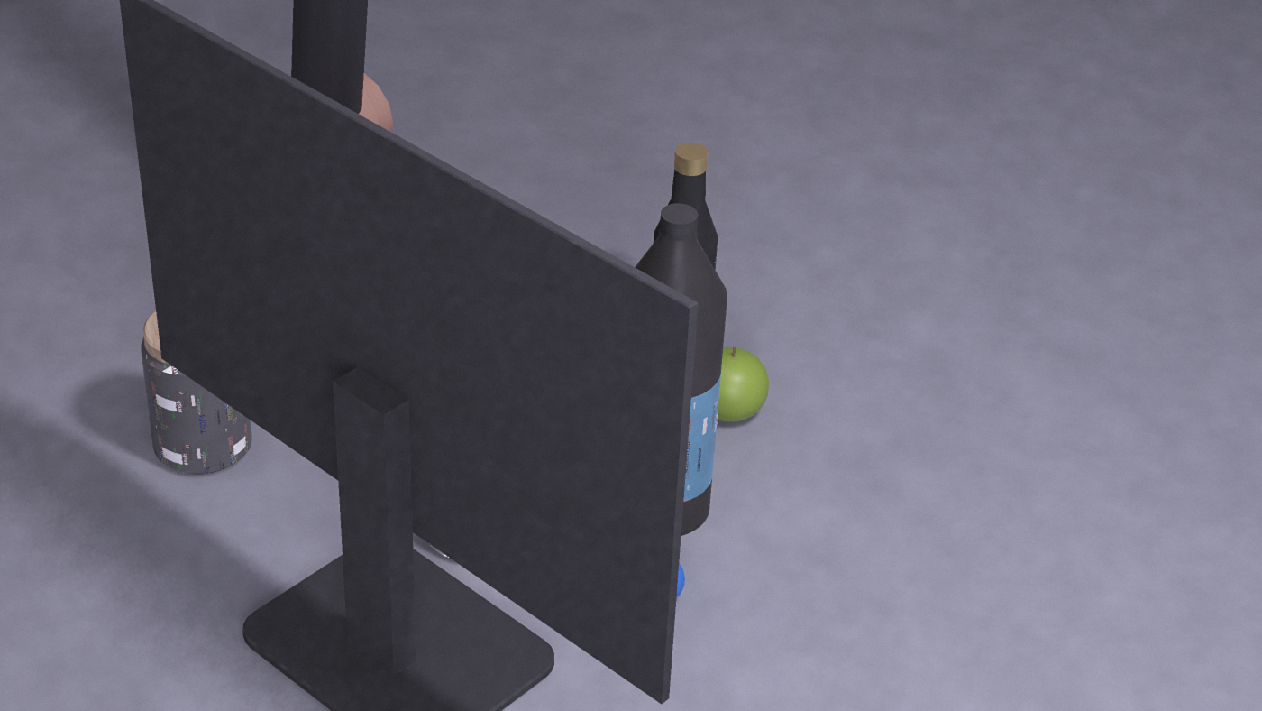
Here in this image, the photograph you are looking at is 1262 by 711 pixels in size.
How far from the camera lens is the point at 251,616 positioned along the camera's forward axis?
1.759 m

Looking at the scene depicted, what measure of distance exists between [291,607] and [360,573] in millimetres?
122

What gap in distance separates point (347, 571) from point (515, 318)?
0.354 metres

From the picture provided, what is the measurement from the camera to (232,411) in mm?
1883

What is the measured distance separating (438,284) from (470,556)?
23.7 cm

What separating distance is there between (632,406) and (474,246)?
0.155 metres

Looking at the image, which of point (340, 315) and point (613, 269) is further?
point (340, 315)

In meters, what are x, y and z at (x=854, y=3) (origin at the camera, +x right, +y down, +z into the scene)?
(0.278, -0.438, 2.665)

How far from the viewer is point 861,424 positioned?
6.581 ft

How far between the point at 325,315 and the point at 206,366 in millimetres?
206

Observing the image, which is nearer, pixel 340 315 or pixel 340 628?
pixel 340 315

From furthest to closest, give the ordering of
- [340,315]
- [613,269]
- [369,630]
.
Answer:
[369,630]
[340,315]
[613,269]

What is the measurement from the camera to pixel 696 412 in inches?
70.54

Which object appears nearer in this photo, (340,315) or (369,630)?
(340,315)

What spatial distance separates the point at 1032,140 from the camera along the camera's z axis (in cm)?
242.3

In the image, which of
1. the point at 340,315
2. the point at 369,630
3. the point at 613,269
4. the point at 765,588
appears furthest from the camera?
the point at 765,588

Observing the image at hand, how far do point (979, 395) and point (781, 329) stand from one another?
0.682 ft

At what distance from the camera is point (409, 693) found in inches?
66.88

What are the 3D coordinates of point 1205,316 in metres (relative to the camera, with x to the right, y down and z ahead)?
(0.582, -0.040, 2.166)

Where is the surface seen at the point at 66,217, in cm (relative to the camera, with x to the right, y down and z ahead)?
(-58.7, -14.3, 222.3)

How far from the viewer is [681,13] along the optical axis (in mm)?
2624

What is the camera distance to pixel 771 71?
8.273ft

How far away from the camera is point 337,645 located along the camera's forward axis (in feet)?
5.699
